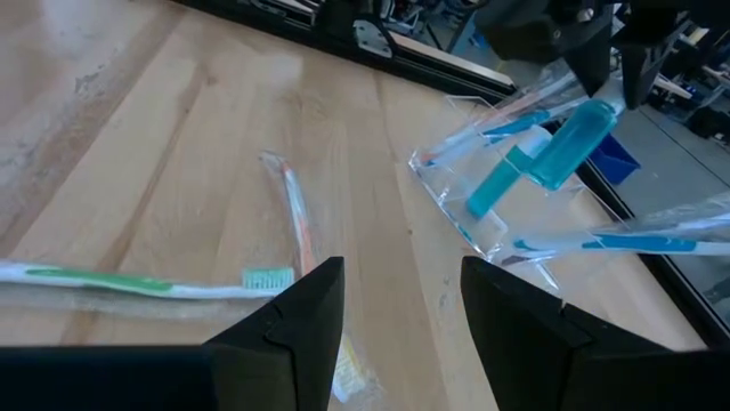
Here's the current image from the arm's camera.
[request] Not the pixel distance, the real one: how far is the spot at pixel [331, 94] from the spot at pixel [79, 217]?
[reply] 0.278 m.
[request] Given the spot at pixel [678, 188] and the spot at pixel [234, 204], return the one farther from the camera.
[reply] The spot at pixel [678, 188].
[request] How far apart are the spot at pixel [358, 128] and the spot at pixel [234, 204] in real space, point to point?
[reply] 0.176 m.
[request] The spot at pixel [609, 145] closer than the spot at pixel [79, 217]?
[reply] No.
